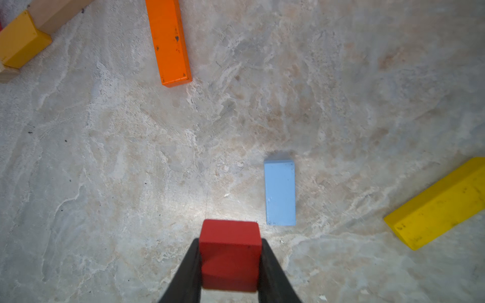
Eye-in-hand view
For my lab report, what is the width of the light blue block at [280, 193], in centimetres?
About 2.8 cm
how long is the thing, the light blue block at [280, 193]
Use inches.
About 2.5 in
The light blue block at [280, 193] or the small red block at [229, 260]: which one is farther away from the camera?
The light blue block
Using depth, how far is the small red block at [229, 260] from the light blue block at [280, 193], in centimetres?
About 10.0 cm
